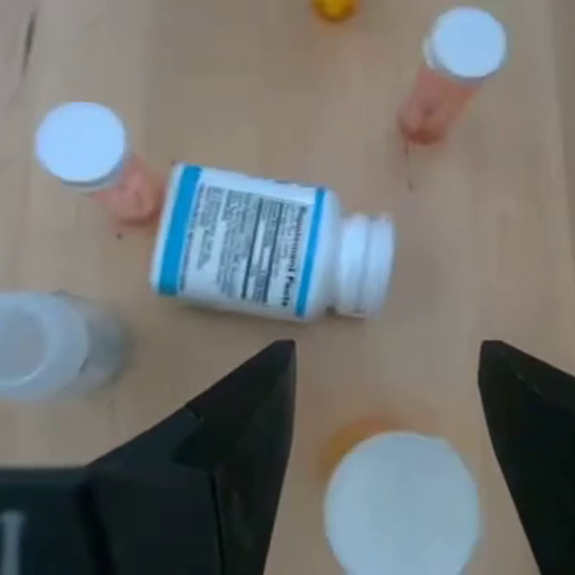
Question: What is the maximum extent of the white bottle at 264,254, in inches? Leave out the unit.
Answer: 3

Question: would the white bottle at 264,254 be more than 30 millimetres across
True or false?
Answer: True

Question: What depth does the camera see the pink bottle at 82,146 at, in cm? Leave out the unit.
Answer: 16

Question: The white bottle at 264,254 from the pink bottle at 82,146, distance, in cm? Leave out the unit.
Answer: 7

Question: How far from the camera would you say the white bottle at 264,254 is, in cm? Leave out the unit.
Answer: 18

